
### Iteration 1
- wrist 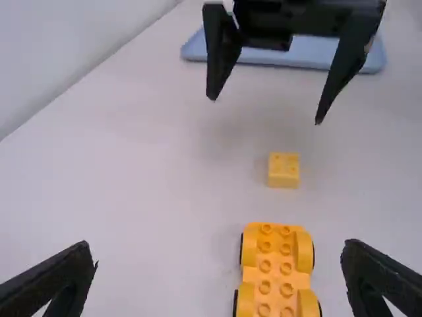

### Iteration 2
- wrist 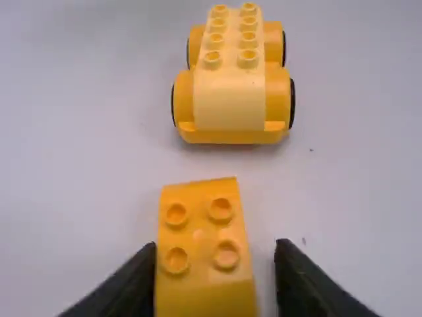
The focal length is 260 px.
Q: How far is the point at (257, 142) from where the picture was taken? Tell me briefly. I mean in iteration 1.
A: The depth is 13.2 inches.
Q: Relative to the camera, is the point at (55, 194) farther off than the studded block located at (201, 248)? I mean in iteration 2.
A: Yes
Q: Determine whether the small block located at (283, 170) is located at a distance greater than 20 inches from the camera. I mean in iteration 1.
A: No
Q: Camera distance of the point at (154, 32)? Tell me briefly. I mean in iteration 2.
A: It's 8.9 inches away.
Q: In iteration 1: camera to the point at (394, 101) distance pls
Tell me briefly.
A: About 14.8 inches.
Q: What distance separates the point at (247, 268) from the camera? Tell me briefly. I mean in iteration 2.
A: It's roughly 3.2 inches from the lens.
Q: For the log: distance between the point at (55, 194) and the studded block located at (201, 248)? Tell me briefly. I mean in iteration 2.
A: roughly 3.6 inches
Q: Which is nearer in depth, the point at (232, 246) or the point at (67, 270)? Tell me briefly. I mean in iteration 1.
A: The point at (67, 270) sits closer.
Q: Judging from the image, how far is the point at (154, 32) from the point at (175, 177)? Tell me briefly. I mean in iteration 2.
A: Roughly 6.1 inches.
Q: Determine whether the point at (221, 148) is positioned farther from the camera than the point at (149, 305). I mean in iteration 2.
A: Yes
